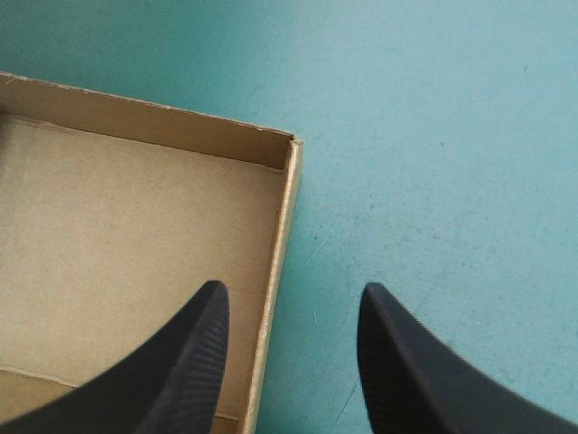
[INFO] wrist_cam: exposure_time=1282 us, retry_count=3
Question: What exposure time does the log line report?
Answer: The log line reports an exposure time of 1282 us.

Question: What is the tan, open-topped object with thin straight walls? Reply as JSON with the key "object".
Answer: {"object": "cardboard box"}

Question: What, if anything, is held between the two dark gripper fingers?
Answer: The gripper isn't holding anything.

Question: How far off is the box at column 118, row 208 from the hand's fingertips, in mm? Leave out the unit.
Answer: 243

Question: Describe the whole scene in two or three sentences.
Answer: An open, empty-looking cardboard box sits on a blue-green surface, with part of it cut off by the left edge of the photo. Two dark, blurry gripper fingers reach in from the bottom. The rest of the surface is bare apart from small specks and faint marks.

